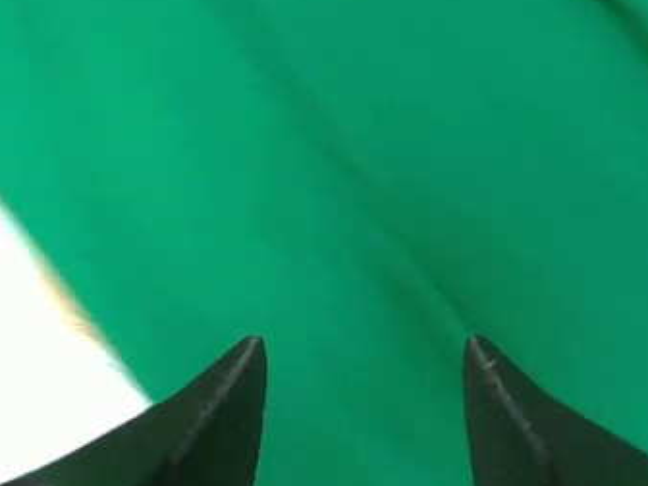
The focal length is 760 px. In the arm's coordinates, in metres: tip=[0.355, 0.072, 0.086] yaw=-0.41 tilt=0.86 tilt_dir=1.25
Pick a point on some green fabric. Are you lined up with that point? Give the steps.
Green fabric: at (593, 76)
Spot straight below the gripper: (393, 317)
Error right in the image ~ 0.057 m
Error up in the image ~ 0.068 m
Image right, in the arm's axes = (cos(yaw), sin(yaw)) = (cos(-0.41), sin(-0.41)) = (0.917, -0.399)
Image up, in the arm's axes = (-sin(yaw), cos(yaw)) = (0.399, 0.917)
Move = error right * image right + error up * image up = 0.057 * (0.917, -0.399) + 0.068 * (0.399, 0.917) = (0.079, 0.040) m
Target = tip + move = (0.355, 0.072) + (0.079, 0.040) = (0.434, 0.112) m
Length of the move = sqrt(0.079**2 + 0.040**2) = 0.089 m
Lined up (within 0.02 m)? 0.089 >= 0.02, so no
